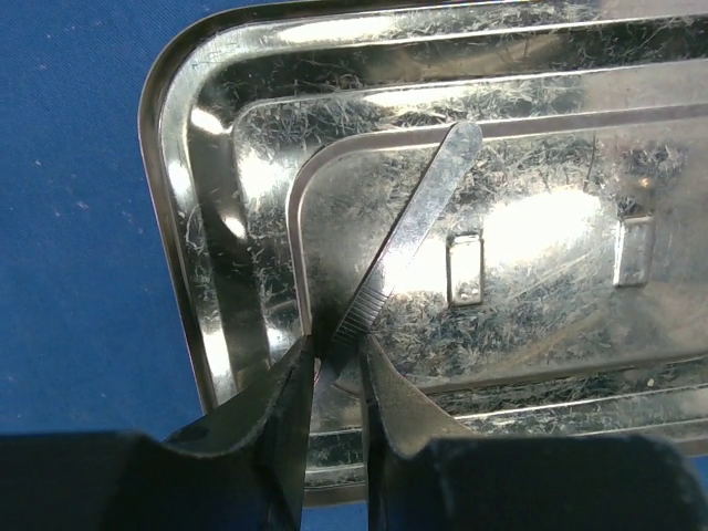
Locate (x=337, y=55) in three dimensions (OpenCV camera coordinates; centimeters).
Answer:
(-0.7, -6.1, 12.2)

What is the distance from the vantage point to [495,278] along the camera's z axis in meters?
0.145

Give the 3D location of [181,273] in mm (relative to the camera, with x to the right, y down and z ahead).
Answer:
(-57, 1, 136)

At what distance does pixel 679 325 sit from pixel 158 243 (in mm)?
183

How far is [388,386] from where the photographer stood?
9.6cm

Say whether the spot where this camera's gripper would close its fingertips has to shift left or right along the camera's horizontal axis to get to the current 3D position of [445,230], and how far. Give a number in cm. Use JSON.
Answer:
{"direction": "right", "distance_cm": 3.5}

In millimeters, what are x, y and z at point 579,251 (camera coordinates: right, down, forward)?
(74, -6, 145)

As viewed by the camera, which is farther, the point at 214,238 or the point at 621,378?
the point at 621,378

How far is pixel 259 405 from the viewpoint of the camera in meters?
0.087

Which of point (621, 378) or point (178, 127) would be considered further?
point (621, 378)

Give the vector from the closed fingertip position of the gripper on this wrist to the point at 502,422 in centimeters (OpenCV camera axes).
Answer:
(6.1, 3.3, 1.2)

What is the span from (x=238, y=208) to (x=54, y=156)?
0.055 m

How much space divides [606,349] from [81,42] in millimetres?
194

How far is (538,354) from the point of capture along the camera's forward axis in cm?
15.4

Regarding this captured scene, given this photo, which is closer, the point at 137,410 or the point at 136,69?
the point at 136,69

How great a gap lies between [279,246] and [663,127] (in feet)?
0.417

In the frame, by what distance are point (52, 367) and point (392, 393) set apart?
12.2 cm

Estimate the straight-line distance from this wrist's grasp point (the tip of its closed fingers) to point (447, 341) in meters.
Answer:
0.038

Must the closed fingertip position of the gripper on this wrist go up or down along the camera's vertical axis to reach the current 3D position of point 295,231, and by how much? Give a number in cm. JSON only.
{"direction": "up", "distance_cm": 3.6}

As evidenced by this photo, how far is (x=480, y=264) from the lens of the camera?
0.143 meters

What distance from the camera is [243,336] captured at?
144 mm

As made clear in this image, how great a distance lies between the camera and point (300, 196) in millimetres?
133

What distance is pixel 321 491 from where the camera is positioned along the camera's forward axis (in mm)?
163

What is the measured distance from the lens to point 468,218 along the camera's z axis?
139mm

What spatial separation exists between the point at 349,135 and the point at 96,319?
0.101 metres
